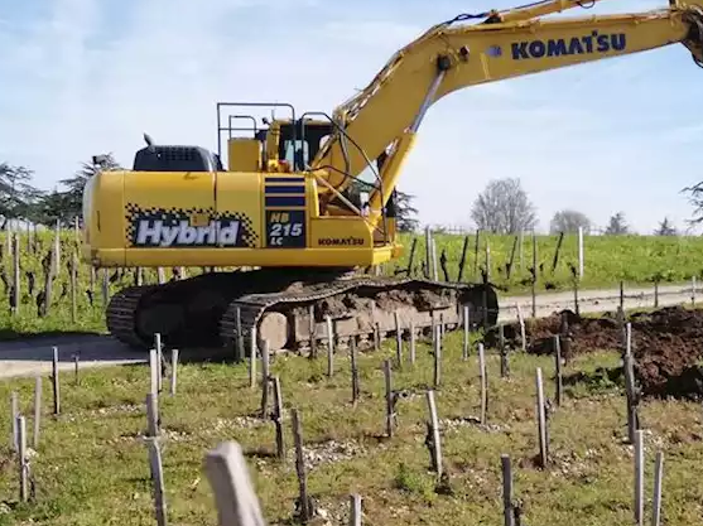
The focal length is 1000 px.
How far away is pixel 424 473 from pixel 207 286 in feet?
31.6

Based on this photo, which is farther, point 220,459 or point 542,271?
point 542,271

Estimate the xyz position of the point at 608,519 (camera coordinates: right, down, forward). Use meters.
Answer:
(2.17, 2.16, 8.20)

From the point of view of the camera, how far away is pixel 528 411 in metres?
12.3

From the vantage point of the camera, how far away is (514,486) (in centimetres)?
929

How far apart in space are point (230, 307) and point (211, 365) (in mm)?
1114

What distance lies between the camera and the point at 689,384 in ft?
42.3

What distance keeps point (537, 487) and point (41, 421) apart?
656 cm

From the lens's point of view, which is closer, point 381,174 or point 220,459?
point 220,459

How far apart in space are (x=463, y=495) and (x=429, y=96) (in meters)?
9.84

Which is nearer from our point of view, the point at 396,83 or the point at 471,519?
the point at 471,519

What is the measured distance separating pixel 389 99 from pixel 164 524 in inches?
430

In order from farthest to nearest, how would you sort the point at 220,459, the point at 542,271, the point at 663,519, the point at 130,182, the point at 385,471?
the point at 542,271, the point at 130,182, the point at 385,471, the point at 663,519, the point at 220,459

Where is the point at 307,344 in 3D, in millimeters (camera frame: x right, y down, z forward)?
(-708, 1389, 17068)

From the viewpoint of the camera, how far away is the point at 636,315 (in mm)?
19822

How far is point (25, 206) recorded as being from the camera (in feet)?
213

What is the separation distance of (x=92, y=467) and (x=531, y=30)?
10.6 metres

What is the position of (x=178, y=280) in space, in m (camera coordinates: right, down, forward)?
(-3.13, 0.34, 18.99)

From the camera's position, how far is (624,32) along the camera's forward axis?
16.7 m

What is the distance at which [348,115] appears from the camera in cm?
1775

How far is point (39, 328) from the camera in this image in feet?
72.9

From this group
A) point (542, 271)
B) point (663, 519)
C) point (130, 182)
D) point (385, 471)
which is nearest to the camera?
point (663, 519)

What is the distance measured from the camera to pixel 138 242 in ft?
55.0
